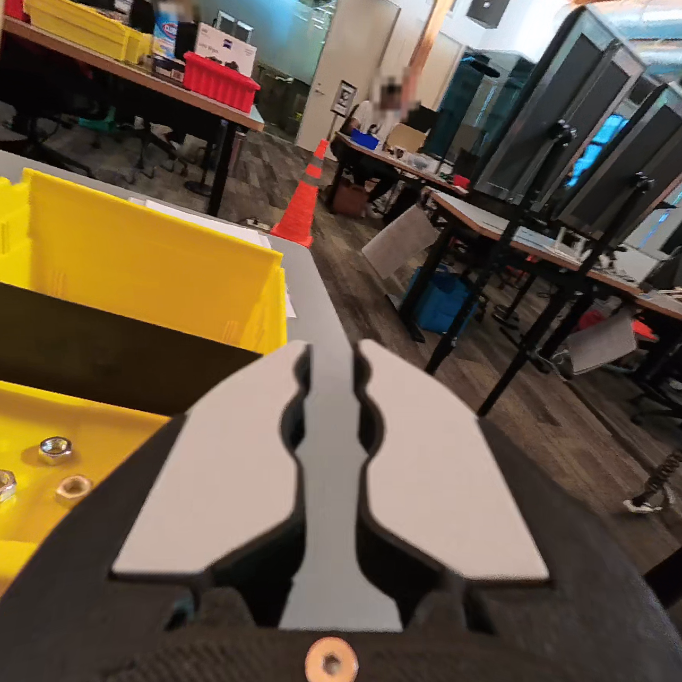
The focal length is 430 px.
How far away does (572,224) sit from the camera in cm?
109.2

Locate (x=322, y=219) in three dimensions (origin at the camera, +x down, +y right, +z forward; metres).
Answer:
(-1.114, -0.177, 4.090)

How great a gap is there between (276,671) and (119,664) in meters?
0.018

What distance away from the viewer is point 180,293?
0.393m

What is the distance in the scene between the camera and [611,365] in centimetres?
356.5

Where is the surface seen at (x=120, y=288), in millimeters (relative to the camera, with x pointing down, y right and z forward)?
(-45, -198, 384)

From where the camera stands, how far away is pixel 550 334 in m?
3.252

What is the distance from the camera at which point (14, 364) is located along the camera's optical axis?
0.894 ft

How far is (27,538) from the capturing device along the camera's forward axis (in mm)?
209

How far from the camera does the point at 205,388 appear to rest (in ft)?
0.990

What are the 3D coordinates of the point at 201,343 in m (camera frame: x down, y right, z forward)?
(0.003, -0.092, 0.280)

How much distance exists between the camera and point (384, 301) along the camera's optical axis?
2871 millimetres

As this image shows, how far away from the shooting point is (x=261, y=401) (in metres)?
0.099

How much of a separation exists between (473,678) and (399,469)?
3.7cm

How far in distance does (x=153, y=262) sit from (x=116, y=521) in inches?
13.72
